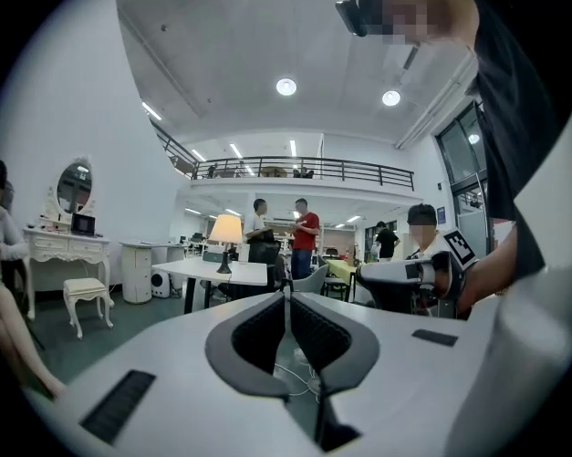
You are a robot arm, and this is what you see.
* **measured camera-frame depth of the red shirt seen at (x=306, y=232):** 2.21 metres
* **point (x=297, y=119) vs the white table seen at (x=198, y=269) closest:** the white table seen at (x=198, y=269)
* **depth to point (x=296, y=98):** 3.26 metres
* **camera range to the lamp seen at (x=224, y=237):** 0.76 metres
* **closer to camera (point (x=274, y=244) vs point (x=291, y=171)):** point (x=274, y=244)
